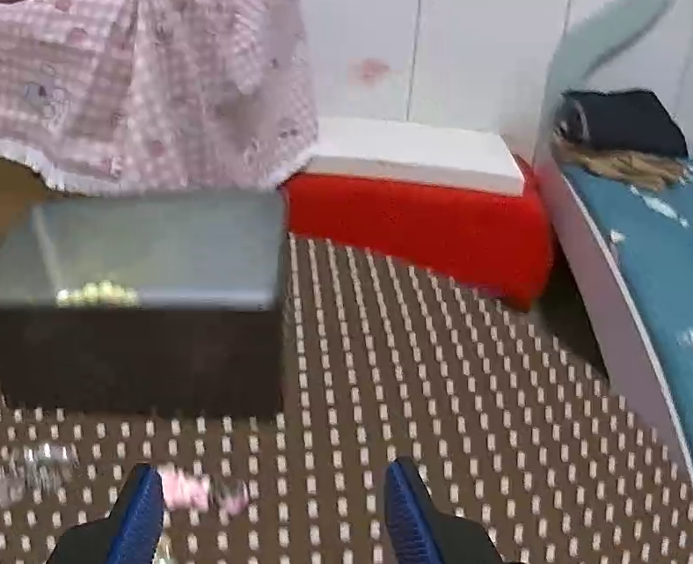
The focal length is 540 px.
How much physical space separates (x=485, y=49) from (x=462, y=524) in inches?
58.22

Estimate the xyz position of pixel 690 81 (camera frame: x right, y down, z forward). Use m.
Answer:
(1.023, -0.609, 1.286)

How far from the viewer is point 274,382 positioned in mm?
223

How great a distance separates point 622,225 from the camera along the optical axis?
3.389 feet

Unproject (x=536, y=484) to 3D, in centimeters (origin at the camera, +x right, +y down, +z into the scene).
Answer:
(8.6, 8.5, 21.8)

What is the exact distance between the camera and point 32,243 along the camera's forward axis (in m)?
0.228

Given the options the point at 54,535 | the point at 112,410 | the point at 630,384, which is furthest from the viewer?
the point at 630,384

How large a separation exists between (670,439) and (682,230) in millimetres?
591

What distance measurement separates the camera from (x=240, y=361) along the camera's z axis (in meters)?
0.214

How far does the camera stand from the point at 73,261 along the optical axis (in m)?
0.216

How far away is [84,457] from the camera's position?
8.33 inches

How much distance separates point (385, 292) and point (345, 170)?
3.209 feet

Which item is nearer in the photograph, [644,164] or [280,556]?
[280,556]

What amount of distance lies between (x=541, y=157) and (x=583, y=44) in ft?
1.156

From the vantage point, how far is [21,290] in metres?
0.197

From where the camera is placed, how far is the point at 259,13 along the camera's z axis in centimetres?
103.6

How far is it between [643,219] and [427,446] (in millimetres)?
1062

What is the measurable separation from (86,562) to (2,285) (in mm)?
172

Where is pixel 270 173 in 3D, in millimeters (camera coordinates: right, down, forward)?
(-162, -239, 1174)

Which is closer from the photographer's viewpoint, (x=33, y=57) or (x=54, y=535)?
(x=54, y=535)

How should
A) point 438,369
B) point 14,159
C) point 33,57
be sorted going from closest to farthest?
point 438,369, point 33,57, point 14,159

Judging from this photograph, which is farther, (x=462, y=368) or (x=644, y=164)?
(x=644, y=164)

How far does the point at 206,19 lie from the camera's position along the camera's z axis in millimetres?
823
